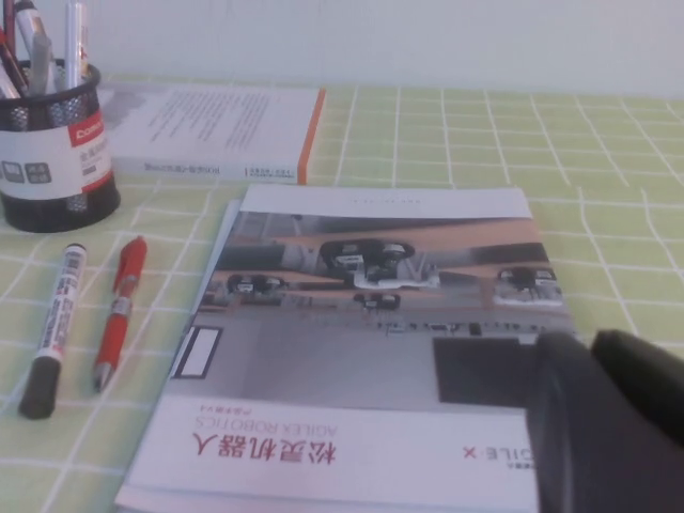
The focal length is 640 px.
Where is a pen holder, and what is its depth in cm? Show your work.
Pixel: (58, 186)
Opposite edges: (43, 96), (65, 230)
Apparent span = √((65 - 43)² + (230 - 96)²) = 136 px
Actual span ≈ 9.7 cm
Distance from the camera = focal length × actual span / apparent span = 640 × 9.7 / 136 = 45.6 cm
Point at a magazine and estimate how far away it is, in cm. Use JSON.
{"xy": [350, 373], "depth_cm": 33.3}
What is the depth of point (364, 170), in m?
0.56
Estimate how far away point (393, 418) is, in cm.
30.8
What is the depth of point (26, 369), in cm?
35.1
